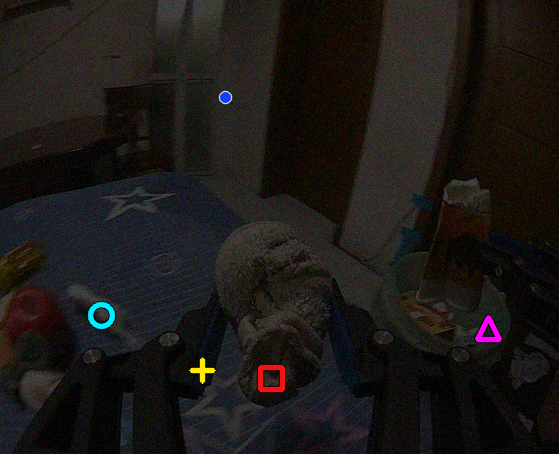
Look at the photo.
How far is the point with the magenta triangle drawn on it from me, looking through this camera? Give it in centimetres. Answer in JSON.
{"estimate_cm": 33.1}
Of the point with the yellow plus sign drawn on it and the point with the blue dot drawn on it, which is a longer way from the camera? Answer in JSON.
{"estimate": "point with the blue dot drawn on it"}
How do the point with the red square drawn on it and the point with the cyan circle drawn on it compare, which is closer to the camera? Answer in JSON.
{"estimate": "point with the red square drawn on it"}
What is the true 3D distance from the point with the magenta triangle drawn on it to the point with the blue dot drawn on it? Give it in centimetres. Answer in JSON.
{"estimate_cm": 245.5}
